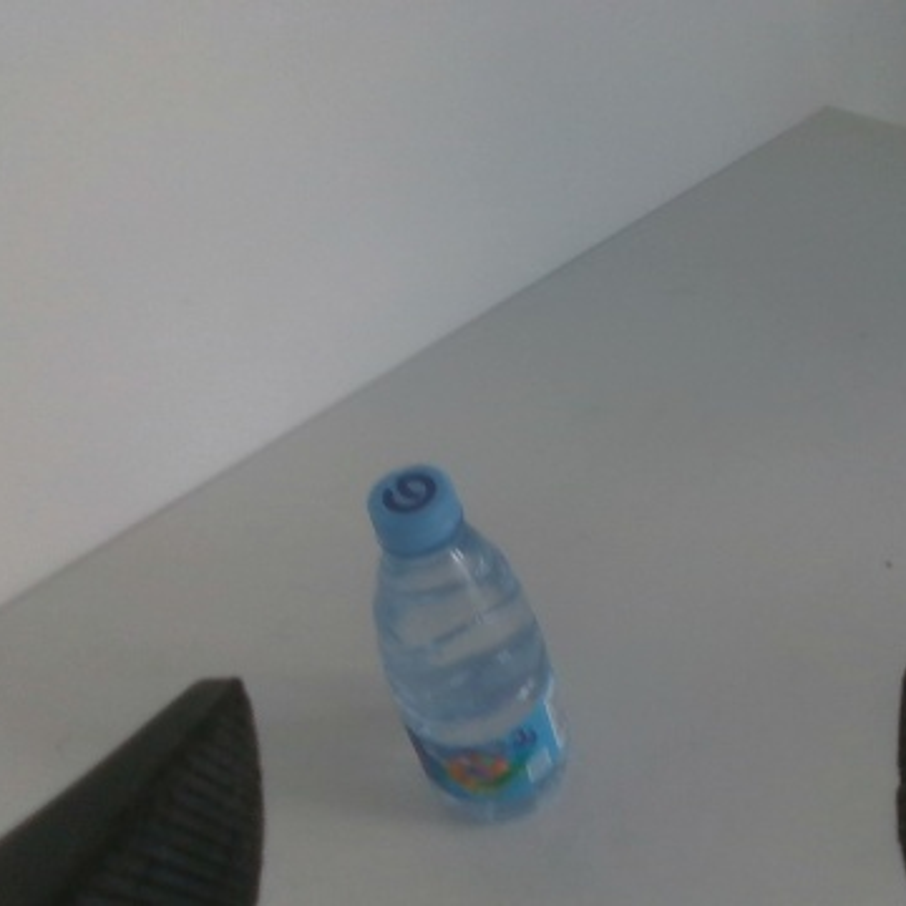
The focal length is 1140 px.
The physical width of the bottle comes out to 2.3in.
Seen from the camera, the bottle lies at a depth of 16.0in.
